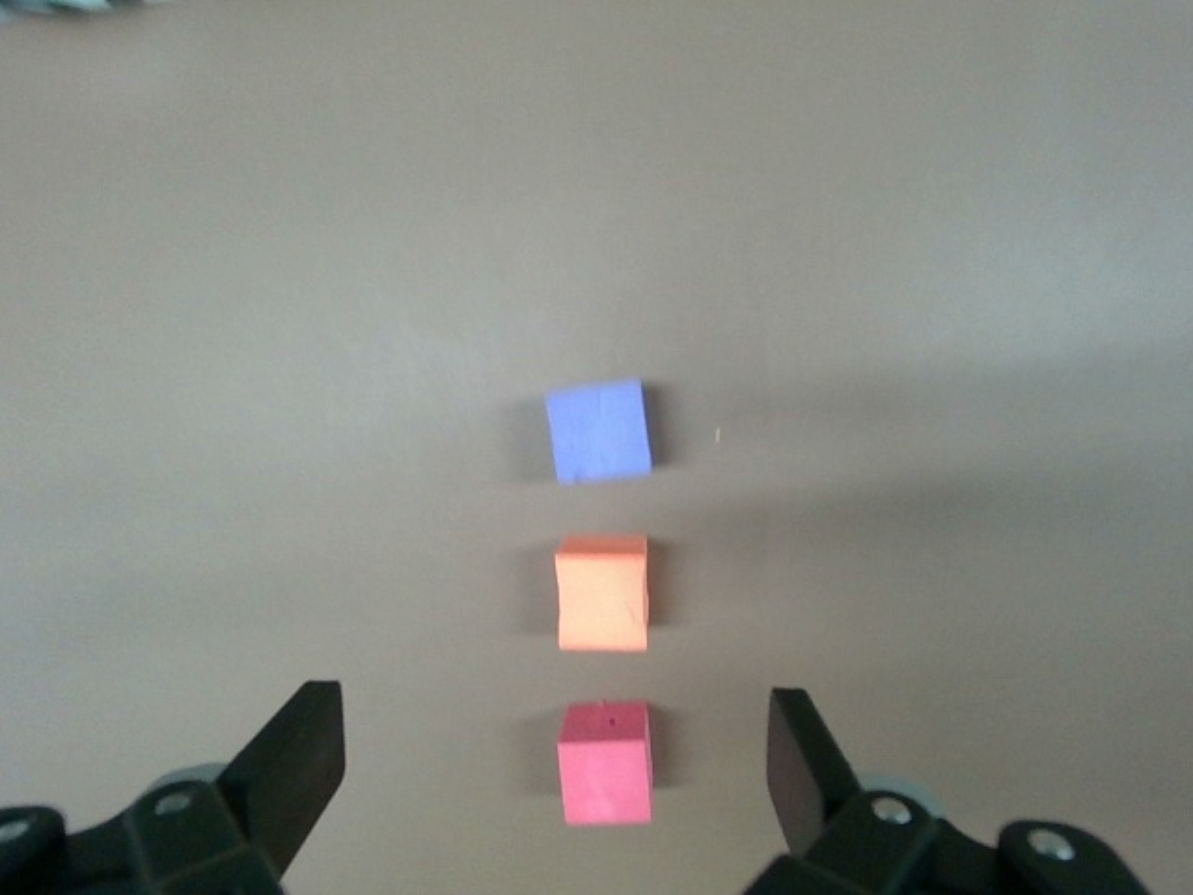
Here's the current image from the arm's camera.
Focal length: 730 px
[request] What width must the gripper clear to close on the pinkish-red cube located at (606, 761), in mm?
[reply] 64 mm
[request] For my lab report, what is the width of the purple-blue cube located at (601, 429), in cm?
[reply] 6.3 cm
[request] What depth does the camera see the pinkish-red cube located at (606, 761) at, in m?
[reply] 0.490 m
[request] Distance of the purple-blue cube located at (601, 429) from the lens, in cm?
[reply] 46.3 cm
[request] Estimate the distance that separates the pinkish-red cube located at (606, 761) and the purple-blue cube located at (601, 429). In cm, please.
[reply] 22.6 cm
